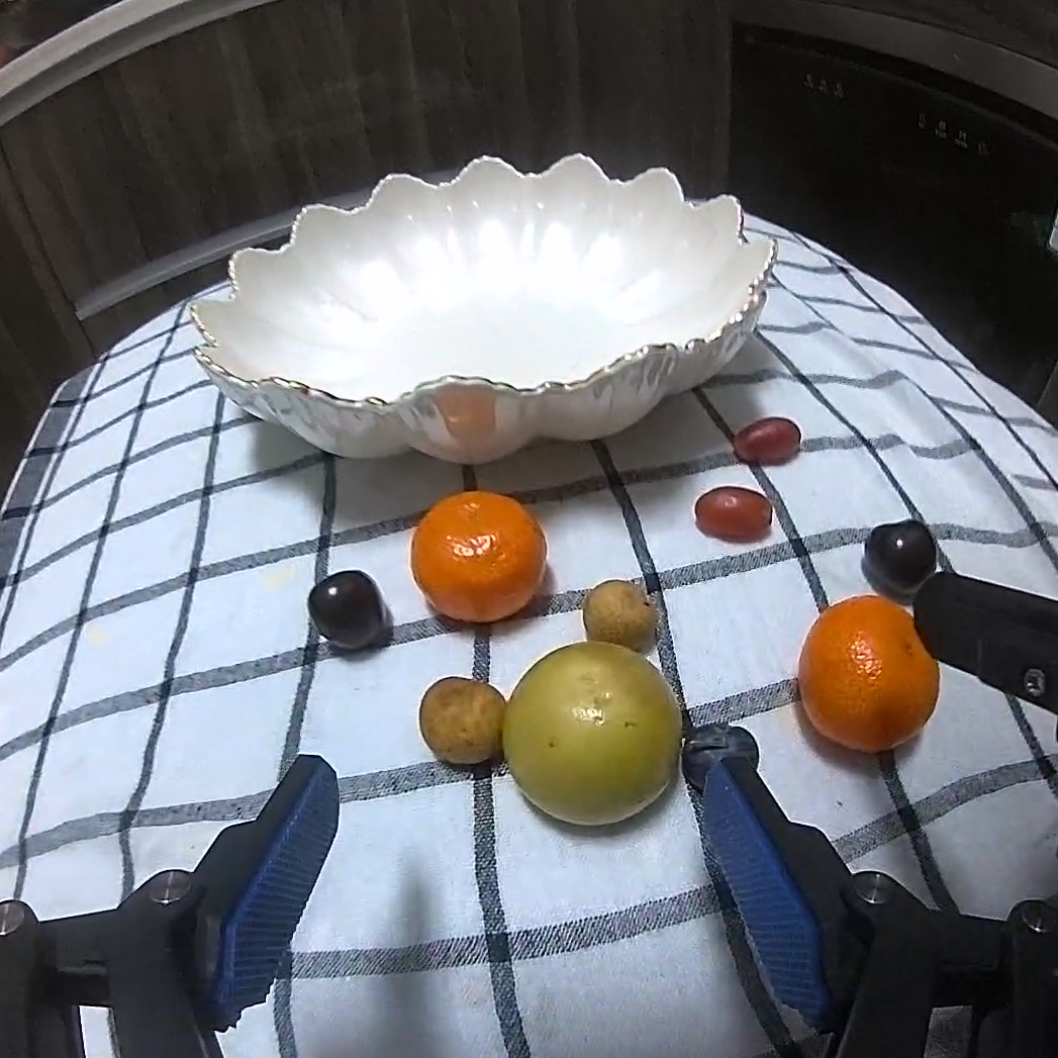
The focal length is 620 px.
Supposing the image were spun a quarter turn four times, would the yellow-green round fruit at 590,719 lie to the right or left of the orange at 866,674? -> Left.
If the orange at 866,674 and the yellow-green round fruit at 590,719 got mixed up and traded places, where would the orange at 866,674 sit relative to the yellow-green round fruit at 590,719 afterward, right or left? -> Left.
